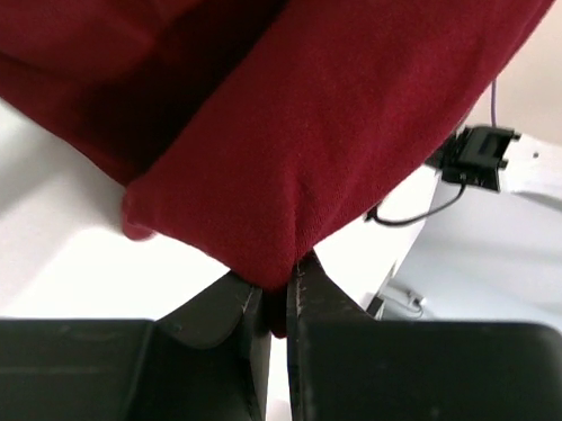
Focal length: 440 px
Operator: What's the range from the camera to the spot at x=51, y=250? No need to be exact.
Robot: 20 cm
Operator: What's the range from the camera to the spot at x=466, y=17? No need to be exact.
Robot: 17 cm
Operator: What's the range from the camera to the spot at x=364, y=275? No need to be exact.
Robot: 83 cm
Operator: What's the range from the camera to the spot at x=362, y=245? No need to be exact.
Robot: 71 cm
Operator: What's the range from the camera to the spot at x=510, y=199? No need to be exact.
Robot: 108 cm
